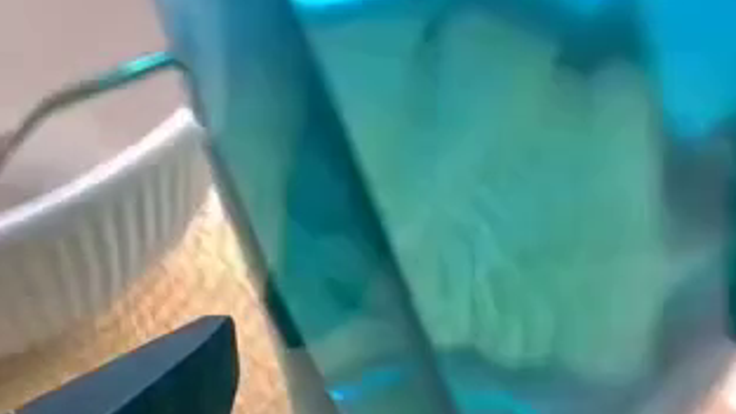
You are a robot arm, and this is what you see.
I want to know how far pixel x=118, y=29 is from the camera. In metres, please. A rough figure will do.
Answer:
0.22 m
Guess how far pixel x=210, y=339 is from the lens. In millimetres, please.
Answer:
99 mm
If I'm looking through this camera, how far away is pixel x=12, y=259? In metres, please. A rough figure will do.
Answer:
0.14 m
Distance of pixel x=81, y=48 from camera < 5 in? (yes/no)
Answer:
no
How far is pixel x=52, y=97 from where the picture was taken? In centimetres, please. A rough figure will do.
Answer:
23 cm
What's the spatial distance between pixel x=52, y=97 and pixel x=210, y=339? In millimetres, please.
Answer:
155 mm
